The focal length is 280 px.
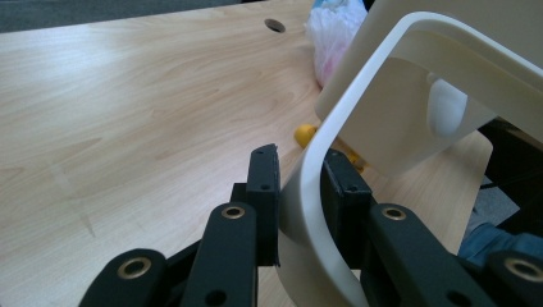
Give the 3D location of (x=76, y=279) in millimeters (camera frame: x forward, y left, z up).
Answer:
(227, 160, -105)

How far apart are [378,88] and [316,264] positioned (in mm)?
245

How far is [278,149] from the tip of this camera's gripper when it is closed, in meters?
0.277

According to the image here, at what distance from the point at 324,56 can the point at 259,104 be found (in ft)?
0.511

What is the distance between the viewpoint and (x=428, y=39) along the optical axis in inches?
6.94

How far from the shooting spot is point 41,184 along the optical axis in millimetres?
257

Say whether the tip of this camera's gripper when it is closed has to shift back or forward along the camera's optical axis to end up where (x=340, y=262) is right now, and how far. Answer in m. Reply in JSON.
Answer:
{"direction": "back", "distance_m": 0.040}

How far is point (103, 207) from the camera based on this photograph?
0.266m

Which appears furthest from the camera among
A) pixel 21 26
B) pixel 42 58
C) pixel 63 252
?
pixel 21 26

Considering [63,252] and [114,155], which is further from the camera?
[114,155]

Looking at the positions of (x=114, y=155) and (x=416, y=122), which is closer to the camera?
(x=416, y=122)

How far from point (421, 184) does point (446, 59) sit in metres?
0.334

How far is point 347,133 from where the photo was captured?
32.9 centimetres

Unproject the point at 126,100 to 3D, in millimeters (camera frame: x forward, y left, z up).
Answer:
(345, 180, 66)

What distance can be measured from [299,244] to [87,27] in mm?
463

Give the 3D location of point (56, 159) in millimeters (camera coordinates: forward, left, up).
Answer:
(275, 213, -6)

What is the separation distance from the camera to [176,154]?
32.7 centimetres

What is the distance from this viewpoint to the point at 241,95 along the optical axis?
1.396ft

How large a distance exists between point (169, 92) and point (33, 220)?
0.209m

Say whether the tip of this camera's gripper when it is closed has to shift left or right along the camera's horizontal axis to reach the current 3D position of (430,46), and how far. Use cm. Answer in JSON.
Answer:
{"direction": "right", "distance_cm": 9.4}

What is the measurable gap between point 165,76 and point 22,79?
157 millimetres

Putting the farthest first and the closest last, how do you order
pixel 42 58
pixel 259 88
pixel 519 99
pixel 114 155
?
pixel 259 88
pixel 42 58
pixel 114 155
pixel 519 99

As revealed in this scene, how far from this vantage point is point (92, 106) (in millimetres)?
323

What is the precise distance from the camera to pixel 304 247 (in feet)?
0.255

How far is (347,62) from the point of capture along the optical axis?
29.3cm

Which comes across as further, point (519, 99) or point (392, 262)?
point (519, 99)

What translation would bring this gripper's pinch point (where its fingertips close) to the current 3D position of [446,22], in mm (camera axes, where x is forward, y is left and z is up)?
(53, -96, 86)
